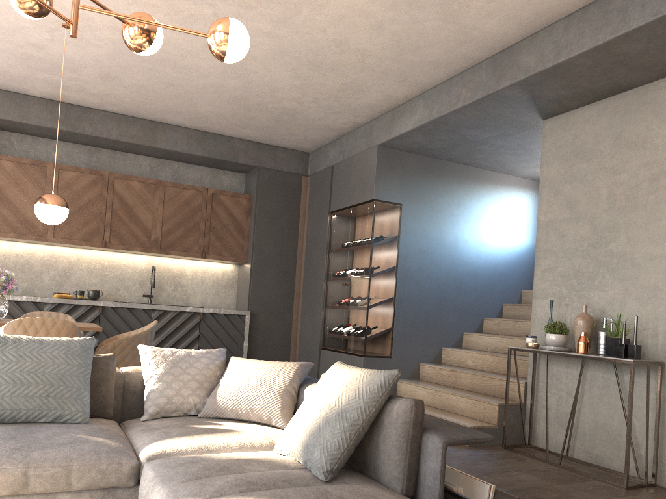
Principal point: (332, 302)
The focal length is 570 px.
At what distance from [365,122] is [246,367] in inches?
151

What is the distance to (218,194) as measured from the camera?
278 inches

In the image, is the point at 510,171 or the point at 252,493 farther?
the point at 510,171

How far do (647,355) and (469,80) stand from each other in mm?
2504

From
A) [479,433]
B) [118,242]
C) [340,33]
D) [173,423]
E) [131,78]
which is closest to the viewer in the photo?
[479,433]

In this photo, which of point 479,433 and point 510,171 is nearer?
point 479,433

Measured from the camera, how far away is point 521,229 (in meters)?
6.81

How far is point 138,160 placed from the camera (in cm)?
696

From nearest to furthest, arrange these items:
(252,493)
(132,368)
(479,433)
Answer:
(252,493)
(479,433)
(132,368)

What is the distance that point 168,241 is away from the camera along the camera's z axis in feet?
22.3

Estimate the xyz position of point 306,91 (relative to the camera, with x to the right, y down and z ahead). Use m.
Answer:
(-0.25, -1.98, 5.39)

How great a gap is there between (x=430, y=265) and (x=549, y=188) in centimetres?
172

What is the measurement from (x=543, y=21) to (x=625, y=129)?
1.00 m

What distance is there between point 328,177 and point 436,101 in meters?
2.09

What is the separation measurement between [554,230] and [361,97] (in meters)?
2.18

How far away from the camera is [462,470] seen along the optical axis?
3833 mm

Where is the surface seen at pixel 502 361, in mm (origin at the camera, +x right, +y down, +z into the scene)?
(1617, 568, 5480)

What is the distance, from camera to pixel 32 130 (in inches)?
245

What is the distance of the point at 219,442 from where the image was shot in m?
2.61

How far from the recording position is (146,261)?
702cm

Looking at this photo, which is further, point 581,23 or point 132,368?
point 581,23

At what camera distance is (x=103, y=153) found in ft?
22.3

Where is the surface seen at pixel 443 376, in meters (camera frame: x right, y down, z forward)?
(1.12, 0.75, 5.81)
